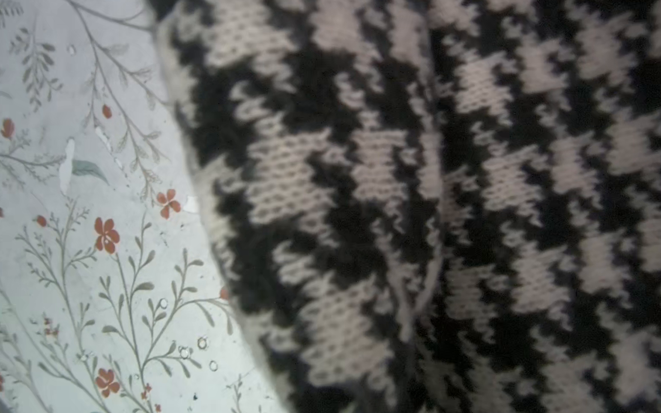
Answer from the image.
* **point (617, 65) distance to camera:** 84 millimetres
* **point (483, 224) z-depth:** 96 millimetres
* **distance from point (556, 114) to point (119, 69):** 211 millimetres
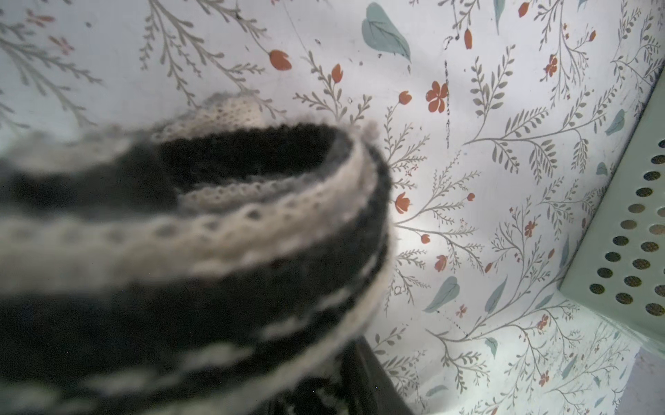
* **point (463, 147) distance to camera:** 144 millimetres
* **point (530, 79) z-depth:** 155 millimetres
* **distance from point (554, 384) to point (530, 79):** 275 millimetres
